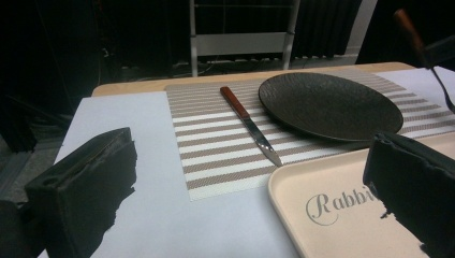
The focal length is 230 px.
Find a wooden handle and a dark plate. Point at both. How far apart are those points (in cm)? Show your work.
Wooden handle: at (231, 99), depth ≈ 37.6 cm
Dark plate: at (321, 103), depth ≈ 37.8 cm
Difference across the image ≈ 14.6 cm
Depth difference = 37.8 - 37.6 = 0.2 cm
Straight-line distance = sqrt(difference across the image^2 + depth difference^2) = sqrt(14.6^2 + 0.2^2) = 14.6 cm
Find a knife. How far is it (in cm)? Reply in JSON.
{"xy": [263, 143], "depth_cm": 29.7}
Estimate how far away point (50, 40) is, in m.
1.135
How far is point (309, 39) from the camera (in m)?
2.359
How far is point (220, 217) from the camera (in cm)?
21.2
